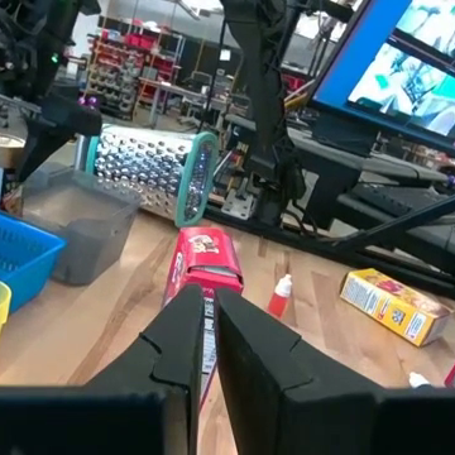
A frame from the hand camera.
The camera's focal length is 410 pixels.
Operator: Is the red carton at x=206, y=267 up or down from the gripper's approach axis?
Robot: Down.
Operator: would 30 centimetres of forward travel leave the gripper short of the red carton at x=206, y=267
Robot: No.
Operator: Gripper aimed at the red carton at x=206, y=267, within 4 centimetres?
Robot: No.
